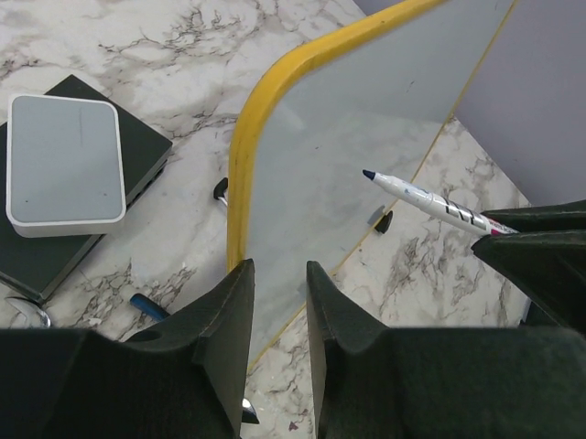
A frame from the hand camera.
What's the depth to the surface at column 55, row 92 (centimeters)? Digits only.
29

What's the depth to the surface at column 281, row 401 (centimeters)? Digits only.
33

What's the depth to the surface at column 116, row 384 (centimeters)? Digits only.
4

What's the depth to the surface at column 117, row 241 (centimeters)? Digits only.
32

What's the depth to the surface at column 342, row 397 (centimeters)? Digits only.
6

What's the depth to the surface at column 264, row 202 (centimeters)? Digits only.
13

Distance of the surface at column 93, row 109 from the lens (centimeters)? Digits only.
27

